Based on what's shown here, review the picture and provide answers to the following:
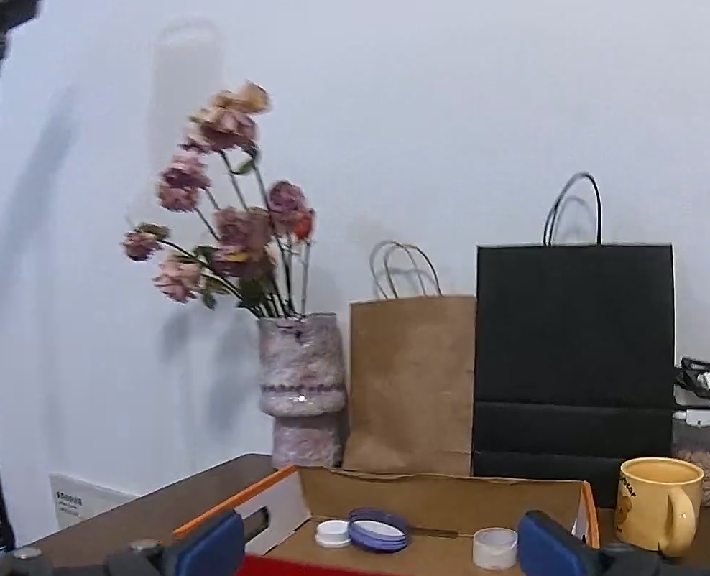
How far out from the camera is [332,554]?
488 millimetres

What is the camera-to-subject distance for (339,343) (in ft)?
2.70

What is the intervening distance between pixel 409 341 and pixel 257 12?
73.8 cm

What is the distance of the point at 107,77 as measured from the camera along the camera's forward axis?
1.18 m

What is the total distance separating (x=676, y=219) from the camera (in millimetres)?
650

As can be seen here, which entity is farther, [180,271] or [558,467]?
[180,271]

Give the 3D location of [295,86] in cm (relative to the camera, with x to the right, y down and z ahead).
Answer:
(-10.9, -37.3, 93.0)

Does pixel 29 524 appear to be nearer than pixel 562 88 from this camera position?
No

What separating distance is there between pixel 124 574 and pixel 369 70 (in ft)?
2.95

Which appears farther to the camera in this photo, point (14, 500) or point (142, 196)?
point (14, 500)

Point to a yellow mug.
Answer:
(662, 505)

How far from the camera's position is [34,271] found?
4.259 feet

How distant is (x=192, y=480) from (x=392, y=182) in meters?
0.56

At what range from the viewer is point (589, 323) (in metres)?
0.60

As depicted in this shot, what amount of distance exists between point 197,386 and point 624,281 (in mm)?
788

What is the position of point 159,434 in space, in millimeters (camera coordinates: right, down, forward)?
(-424, 299, 1064)

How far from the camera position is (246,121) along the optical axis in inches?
24.08

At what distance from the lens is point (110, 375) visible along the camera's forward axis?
1.14 meters
